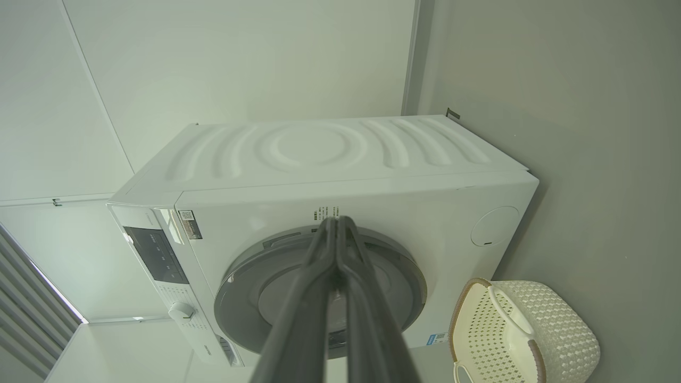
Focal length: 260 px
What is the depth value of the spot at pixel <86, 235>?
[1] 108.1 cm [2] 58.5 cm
1

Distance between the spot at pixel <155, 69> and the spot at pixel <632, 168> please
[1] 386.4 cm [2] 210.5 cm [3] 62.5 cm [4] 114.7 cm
4

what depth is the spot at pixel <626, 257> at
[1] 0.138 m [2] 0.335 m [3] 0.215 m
2

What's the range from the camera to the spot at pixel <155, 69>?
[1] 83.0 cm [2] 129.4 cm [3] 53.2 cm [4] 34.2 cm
1

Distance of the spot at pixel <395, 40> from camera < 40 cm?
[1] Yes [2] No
2

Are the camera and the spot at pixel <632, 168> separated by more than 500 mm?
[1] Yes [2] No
2

